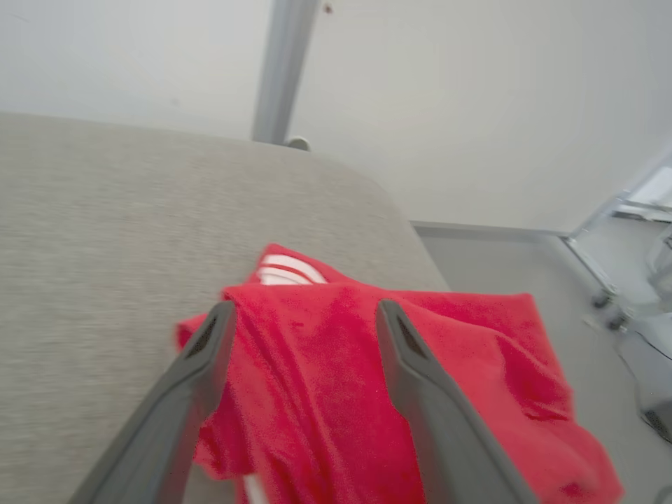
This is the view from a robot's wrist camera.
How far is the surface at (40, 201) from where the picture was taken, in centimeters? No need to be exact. 21 centimeters
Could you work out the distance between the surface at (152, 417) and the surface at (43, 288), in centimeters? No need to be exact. 16 centimeters
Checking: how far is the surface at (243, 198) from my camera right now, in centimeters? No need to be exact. 28 centimeters
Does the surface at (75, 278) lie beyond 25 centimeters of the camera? no
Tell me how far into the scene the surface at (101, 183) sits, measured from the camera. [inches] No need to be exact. 10 inches
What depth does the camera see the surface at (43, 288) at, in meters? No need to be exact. 0.17 meters
